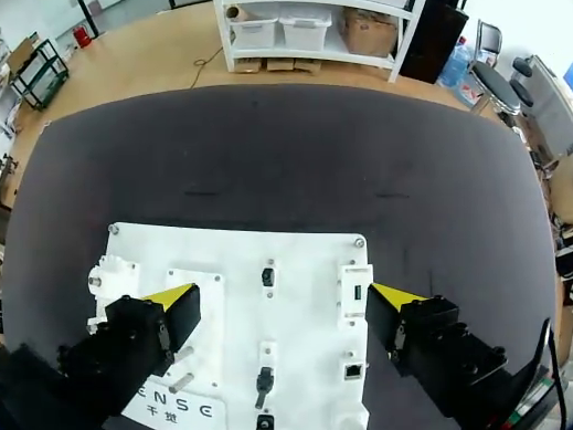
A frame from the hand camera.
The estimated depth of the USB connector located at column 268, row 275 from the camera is 20 centimetres.
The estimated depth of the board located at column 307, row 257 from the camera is 22 centimetres.
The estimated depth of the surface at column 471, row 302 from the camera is 21 centimetres.
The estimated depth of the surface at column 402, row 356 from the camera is 7 centimetres.
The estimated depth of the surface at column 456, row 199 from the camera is 25 centimetres.
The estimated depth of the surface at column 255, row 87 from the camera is 30 centimetres.
